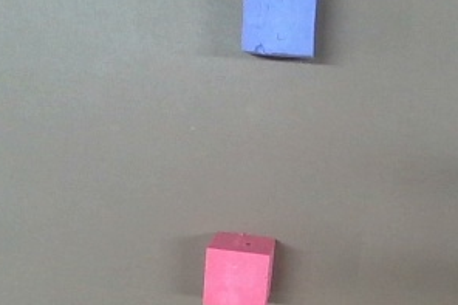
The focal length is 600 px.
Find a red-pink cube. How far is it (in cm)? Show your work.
Location: (237, 273)
Edges: (204, 269), (272, 276)
Span in the image = √((272 − 204)² + (276 − 269)²) = 68 px
Physical span ≈ 6.4 cm
Depth = focal length × physical span / span in the image = 600 × 6.4 / 68 = 56.5 cm
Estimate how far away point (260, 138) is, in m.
0.589
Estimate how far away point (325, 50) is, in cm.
56.7
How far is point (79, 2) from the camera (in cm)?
56.2
